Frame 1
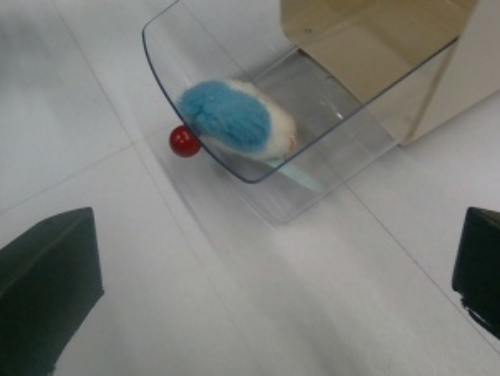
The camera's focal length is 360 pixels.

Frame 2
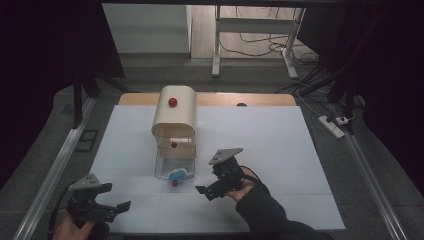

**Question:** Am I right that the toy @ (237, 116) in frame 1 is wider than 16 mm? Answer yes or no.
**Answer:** yes

